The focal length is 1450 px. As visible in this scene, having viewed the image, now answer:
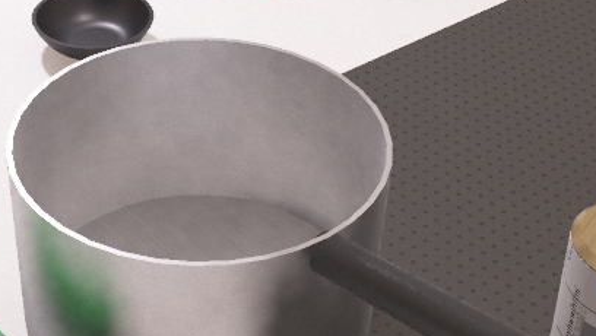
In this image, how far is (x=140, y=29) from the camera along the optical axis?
102.6 cm

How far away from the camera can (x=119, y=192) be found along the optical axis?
0.872 metres

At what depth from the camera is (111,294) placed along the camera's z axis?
694 millimetres

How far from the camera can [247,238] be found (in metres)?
0.862

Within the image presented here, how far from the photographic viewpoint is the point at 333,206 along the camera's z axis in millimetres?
851

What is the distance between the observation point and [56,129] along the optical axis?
2.647 feet

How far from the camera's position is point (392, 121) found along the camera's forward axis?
97.3 centimetres

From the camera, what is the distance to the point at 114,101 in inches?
32.82

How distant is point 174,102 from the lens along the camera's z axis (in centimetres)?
85.2
